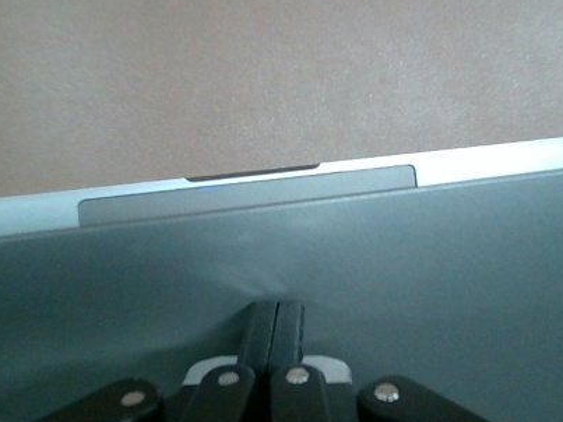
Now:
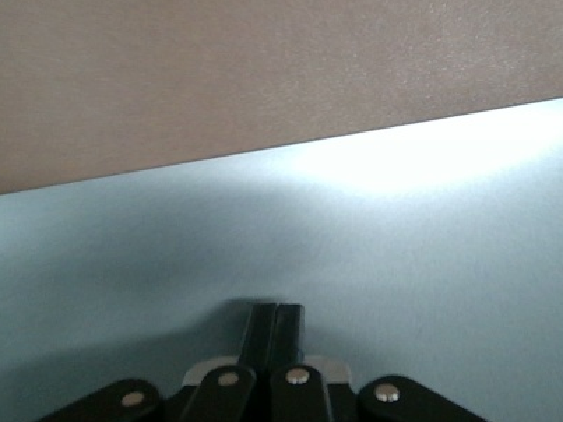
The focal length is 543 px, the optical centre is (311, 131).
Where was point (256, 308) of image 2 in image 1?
on the gripper
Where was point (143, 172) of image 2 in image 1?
[136, 186]
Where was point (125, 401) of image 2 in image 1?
on the gripper
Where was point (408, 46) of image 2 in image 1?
[369, 94]
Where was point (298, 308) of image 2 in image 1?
on the gripper
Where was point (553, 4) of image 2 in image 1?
[492, 67]
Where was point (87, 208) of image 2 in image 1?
[85, 214]
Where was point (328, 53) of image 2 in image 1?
[301, 96]
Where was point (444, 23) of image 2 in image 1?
[400, 76]
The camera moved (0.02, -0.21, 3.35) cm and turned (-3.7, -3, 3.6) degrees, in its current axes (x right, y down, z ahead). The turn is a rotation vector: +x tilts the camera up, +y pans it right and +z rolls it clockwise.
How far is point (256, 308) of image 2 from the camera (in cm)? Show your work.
In image 1: it moves with the camera, so can't triangulate
Estimated depth: about 16.0 cm
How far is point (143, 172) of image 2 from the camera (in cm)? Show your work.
In image 1: (136, 186)
Lens distortion: small
With the camera's turn undone = (136, 186) rotated by (3.7, 3, -3.6) degrees = (170, 160)
Shift in x = 170 - 143 = 27 px
Pixels from centre = 170 - 311 = -141 px
Depth = (focal length * move right - pixels from centre * move ahead) / shift = (543 * 0.02 - (-141) * 3.35) / 27 = (10.86 - (-472.35)) / 27 = 483.21 / 27 = 17.9 cm
